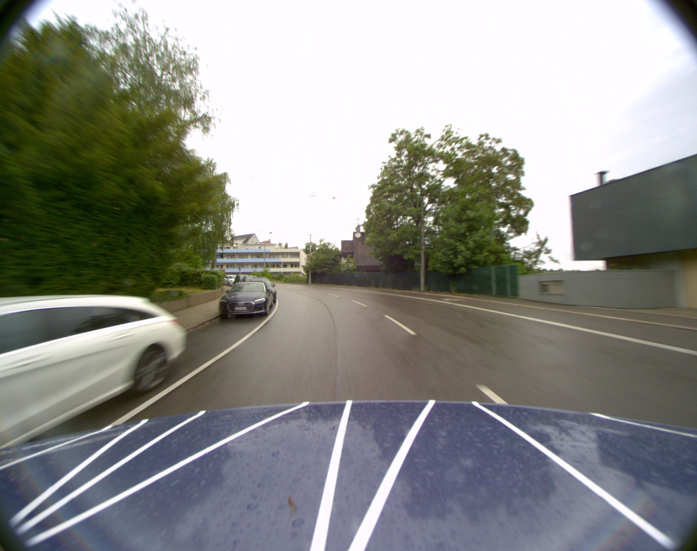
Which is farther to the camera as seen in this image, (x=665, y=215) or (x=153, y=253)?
(x=665, y=215)

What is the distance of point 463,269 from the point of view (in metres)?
15.8

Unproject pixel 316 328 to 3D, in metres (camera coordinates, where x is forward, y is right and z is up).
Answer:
(7.88, -1.06, -1.63)

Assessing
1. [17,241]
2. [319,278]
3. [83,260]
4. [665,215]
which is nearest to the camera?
[17,241]

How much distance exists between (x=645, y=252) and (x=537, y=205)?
500 inches

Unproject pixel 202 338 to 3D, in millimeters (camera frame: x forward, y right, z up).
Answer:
(7041, -4237, -1726)

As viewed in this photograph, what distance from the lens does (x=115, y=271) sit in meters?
6.94

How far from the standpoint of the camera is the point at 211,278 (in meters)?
16.4

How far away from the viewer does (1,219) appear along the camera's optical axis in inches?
181

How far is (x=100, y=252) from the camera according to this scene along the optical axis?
21.2 feet

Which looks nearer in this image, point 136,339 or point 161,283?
point 136,339

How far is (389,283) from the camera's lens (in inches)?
1049

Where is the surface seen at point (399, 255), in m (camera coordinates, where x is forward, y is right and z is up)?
(24.64, 5.05, 2.26)

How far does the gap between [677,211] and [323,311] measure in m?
14.6

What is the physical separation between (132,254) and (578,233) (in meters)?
18.9

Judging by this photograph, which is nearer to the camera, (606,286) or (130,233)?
(130,233)

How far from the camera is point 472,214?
16787 millimetres

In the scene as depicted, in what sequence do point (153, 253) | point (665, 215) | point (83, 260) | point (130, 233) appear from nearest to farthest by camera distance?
point (83, 260), point (130, 233), point (153, 253), point (665, 215)

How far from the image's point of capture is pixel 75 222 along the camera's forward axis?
18.4 feet

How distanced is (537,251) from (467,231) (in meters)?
11.1

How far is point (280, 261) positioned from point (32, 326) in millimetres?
69947

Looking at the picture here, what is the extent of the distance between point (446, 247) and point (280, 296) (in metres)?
13.3

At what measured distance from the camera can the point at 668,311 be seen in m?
9.59
